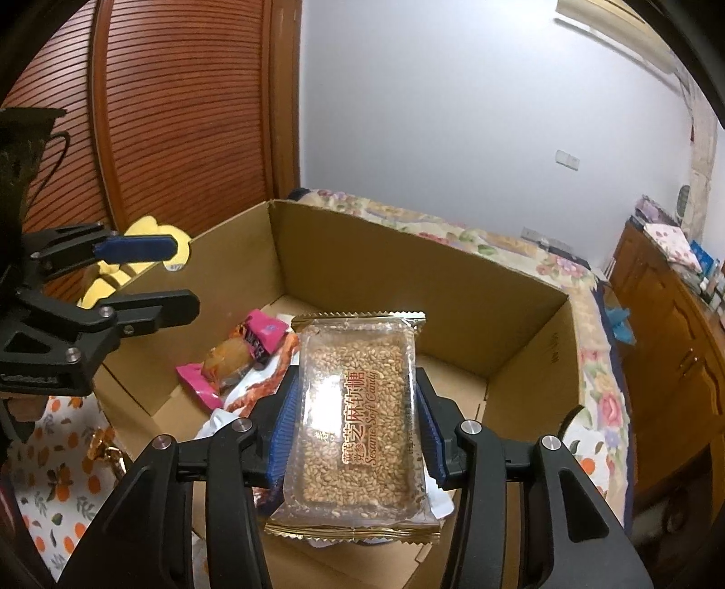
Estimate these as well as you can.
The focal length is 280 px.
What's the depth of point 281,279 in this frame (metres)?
Approximately 0.33 m.

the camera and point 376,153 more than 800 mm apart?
yep

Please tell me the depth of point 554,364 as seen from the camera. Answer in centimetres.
I'd estimate 15 cm.

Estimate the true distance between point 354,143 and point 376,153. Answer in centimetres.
Around 18 cm.

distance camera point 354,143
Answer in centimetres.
Roughly 181 cm.

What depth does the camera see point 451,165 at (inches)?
It's 64 in away.

